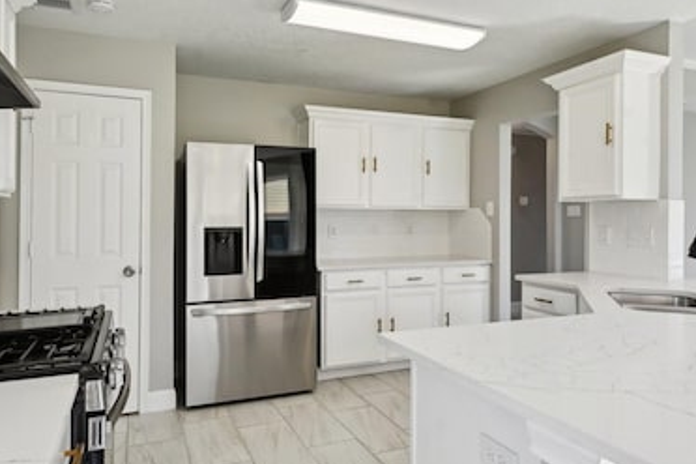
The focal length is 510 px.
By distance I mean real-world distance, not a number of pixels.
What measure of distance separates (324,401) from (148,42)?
2636 mm

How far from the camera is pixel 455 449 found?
1.29 meters

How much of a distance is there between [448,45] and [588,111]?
975 millimetres

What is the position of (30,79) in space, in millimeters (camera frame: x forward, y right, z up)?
(2964, -1891, 903)

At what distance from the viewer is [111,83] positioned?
3.15 metres

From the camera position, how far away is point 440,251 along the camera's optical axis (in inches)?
196

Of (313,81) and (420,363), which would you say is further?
(313,81)

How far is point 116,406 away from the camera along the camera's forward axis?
4.45ft

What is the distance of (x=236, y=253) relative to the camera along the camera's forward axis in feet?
10.9

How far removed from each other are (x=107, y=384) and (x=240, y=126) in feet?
10.3

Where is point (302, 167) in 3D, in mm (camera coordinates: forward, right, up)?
(3563, -331, 449)

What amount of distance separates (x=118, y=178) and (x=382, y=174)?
81.8 inches

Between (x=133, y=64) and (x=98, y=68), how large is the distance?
0.21 metres

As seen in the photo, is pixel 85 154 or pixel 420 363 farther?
pixel 85 154

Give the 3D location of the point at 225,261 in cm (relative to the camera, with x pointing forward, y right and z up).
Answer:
(329, -81, -19)

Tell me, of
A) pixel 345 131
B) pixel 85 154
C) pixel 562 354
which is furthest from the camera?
pixel 345 131

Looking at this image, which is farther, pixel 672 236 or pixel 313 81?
pixel 313 81

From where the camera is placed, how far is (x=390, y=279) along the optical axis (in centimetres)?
400

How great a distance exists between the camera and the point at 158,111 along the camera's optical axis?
127 inches

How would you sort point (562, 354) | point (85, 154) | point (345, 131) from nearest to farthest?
point (562, 354)
point (85, 154)
point (345, 131)

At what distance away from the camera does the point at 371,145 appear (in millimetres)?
4239

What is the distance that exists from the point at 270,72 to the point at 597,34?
2.27m

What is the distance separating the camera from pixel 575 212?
540 centimetres
